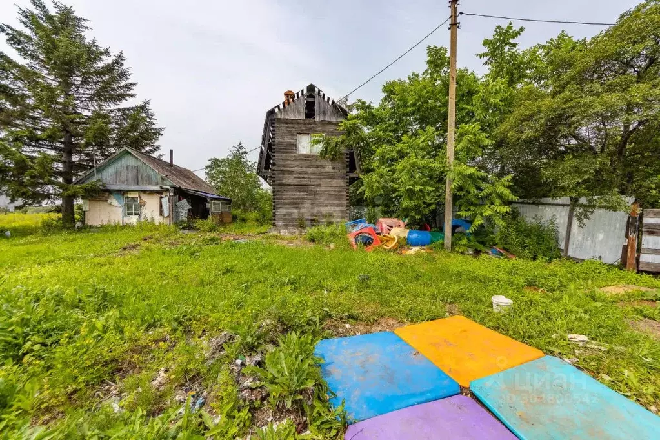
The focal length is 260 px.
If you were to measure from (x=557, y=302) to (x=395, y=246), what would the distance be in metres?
4.76

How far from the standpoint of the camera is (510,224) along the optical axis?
8.25 m

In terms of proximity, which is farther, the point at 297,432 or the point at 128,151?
the point at 128,151

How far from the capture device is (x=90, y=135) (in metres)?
13.5

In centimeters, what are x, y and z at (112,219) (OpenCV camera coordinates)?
(-1239, -2, 1454)

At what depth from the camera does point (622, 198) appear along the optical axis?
603 cm

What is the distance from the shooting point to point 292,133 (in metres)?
13.0

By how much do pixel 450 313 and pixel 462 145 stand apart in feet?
20.8

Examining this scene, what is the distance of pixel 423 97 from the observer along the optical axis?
11711 mm

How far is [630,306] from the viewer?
4.12 meters

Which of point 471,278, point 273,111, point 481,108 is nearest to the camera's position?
point 471,278

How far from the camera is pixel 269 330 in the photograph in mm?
2965

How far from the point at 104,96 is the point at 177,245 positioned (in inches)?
578

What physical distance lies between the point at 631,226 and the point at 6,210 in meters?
43.5

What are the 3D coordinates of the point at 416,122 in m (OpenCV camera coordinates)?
(4.26, -4.79, 12.58)

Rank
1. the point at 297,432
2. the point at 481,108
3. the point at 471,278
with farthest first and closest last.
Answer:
the point at 481,108 > the point at 471,278 > the point at 297,432

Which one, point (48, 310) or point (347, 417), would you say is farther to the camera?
point (48, 310)

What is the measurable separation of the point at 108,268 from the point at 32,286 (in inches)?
59.9

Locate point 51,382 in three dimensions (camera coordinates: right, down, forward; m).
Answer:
(-2.39, 1.40, 2.20)

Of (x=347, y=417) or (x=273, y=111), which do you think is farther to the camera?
(x=273, y=111)

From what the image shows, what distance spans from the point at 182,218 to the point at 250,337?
14980 mm

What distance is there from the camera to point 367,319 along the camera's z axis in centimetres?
379

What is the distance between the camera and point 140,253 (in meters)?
7.57
